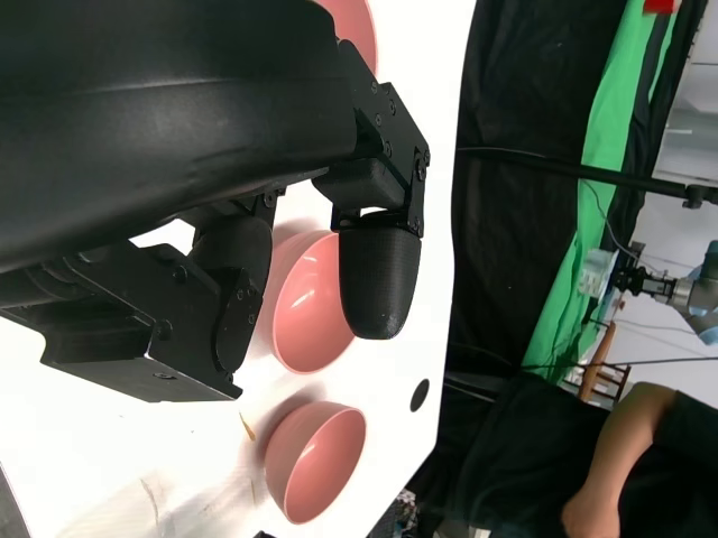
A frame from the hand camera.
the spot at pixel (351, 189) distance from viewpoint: 0.12 meters
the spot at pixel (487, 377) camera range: 1.06 meters
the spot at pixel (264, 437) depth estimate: 0.43 meters
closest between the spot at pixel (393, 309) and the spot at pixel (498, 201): the spot at pixel (393, 309)
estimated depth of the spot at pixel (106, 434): 0.29 meters
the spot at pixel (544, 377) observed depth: 1.09 meters
